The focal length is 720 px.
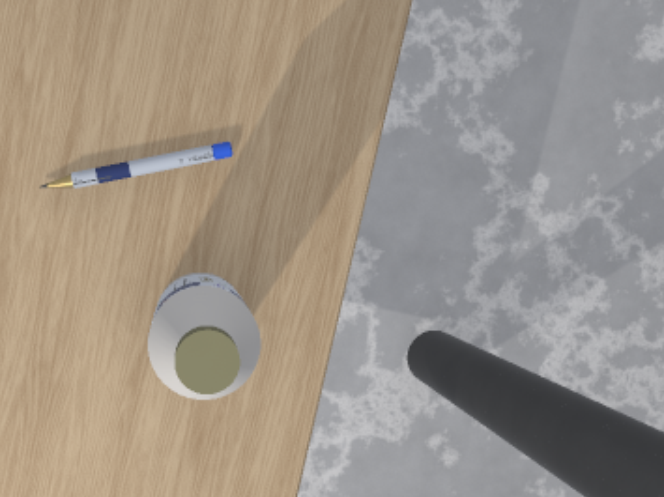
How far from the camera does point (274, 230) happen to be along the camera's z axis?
474 millimetres

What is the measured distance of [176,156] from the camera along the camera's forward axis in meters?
0.449

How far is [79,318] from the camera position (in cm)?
45.1

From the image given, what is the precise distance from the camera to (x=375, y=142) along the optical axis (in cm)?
48.5

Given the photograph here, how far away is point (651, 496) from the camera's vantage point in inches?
23.63

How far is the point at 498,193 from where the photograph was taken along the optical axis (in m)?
1.230

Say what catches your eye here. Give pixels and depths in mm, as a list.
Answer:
- pen (143, 167): 445 mm
- bottle (204, 346): 322 mm
